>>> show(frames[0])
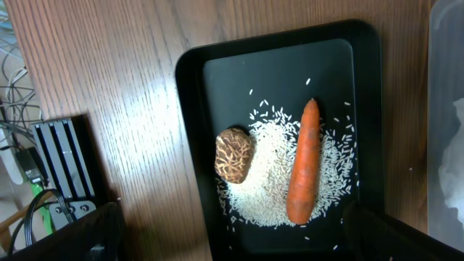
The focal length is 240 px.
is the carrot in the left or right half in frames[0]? Right.
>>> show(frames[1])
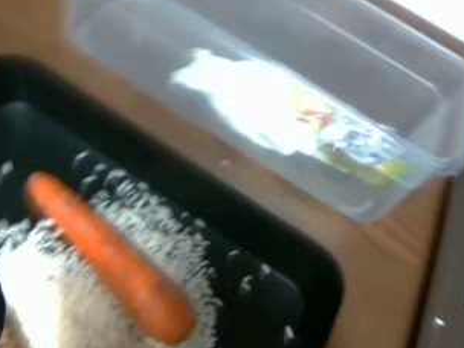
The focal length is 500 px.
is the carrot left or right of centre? Left.
